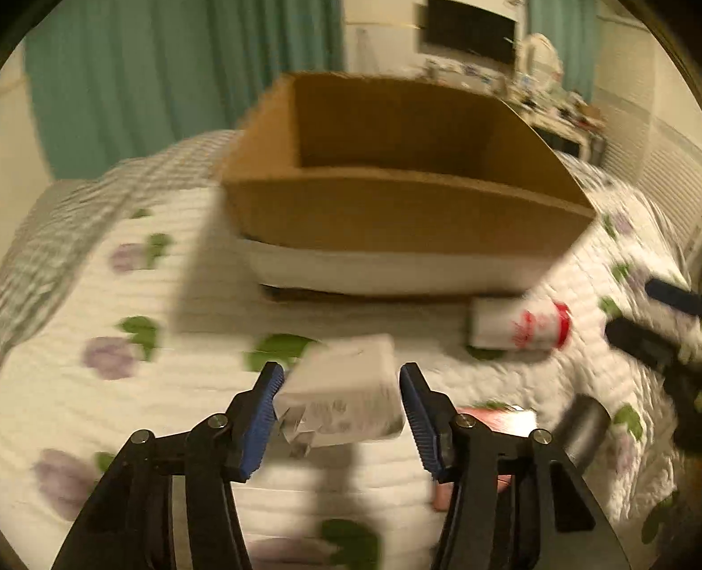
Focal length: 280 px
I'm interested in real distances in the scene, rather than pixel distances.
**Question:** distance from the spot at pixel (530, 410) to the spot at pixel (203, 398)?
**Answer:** ~8.2 in

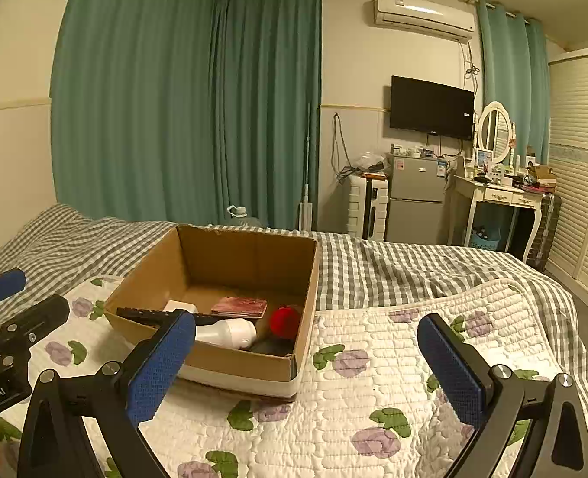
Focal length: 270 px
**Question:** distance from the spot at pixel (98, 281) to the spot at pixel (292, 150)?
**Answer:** ~77.6 in

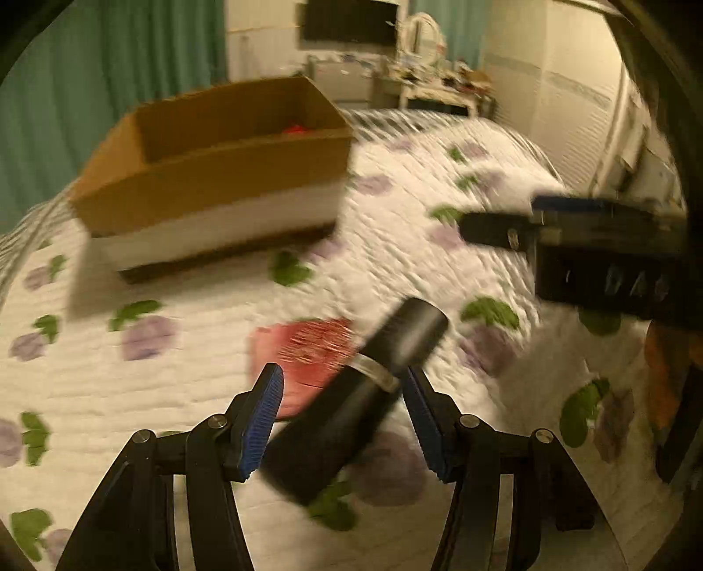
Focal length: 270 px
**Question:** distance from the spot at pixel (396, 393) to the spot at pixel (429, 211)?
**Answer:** ~8.0 in

